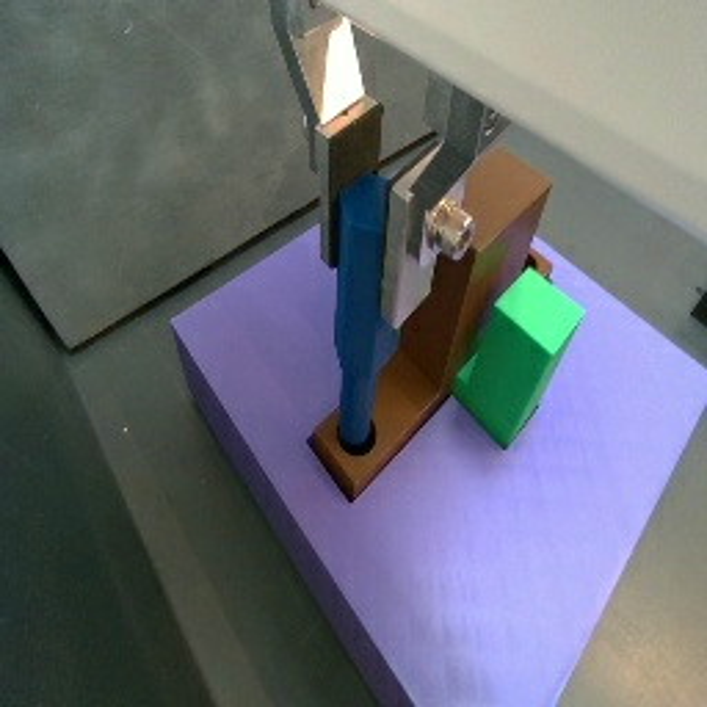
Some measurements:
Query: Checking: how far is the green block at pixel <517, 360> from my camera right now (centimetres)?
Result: approximately 19.4 centimetres
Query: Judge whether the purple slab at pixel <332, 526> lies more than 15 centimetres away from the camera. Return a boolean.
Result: true
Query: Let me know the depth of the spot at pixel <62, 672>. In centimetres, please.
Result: approximately 13.3 centimetres
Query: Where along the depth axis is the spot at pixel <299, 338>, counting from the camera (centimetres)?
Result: approximately 24.9 centimetres
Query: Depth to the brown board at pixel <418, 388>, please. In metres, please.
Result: approximately 0.222 metres
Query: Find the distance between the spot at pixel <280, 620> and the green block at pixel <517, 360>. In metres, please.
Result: approximately 0.154 metres
